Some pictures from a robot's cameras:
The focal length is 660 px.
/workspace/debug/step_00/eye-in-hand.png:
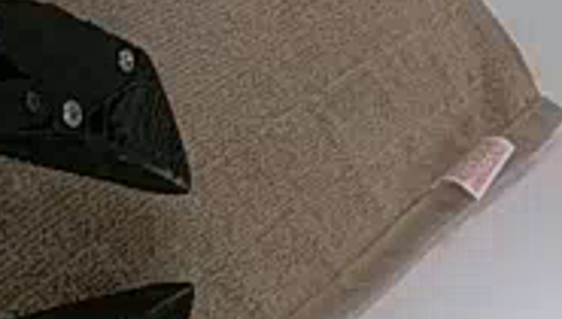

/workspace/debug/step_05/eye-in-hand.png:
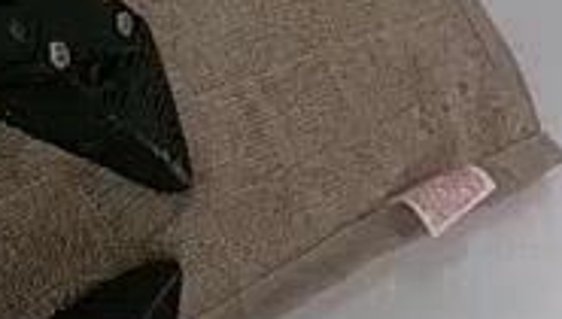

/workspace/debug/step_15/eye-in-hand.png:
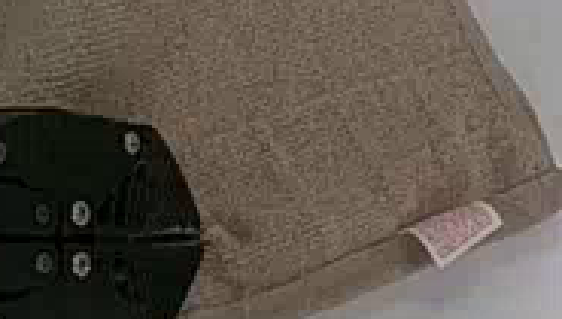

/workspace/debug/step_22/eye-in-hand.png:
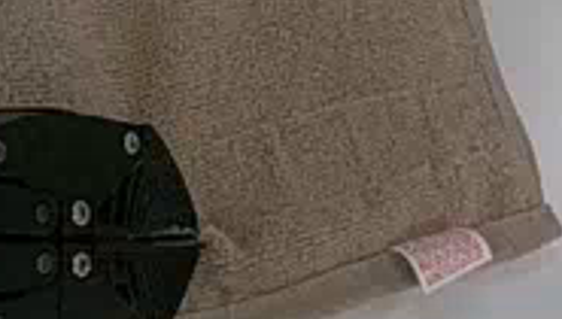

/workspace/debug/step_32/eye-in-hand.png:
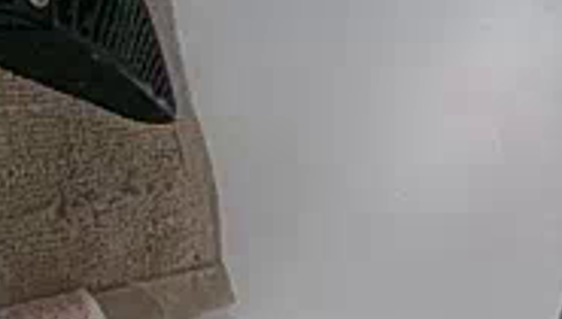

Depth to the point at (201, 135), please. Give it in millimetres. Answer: In camera coordinates, the point at (201, 135) has a depth of 230 millimeters.
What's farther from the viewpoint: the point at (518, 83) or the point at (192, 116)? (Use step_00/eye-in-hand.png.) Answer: Measured from the camera, the farther of the point at (518, 83) and the point at (192, 116) is the point at (518, 83).
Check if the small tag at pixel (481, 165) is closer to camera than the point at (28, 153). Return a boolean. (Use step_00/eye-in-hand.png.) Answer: false
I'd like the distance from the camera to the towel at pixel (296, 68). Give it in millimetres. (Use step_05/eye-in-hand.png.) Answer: Looking through the camera, the towel at pixel (296, 68) is about 233 millimeters away.
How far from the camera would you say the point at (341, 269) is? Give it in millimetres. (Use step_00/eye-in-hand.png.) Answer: In camera coordinates, the point at (341, 269) has a depth of 240 millimeters.
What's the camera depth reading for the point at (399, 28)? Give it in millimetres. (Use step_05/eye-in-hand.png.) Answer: The camera sees the point at (399, 28) at a depth of 246 millimeters.
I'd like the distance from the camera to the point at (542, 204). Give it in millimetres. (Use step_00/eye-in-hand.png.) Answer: The distance between the lens and the point at (542, 204) is 289 millimeters.
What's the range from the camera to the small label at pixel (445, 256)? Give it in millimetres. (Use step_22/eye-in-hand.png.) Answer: The small label at pixel (445, 256) sits 228 millimeters from the camera.
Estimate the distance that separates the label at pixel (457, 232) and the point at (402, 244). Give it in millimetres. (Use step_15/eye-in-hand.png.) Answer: Between the label at pixel (457, 232) and the point at (402, 244), the distance is 20 millimeters.
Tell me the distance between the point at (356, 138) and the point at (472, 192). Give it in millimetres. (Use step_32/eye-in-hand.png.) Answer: distance from the point at (356, 138) to the point at (472, 192) is roughly 58 millimeters
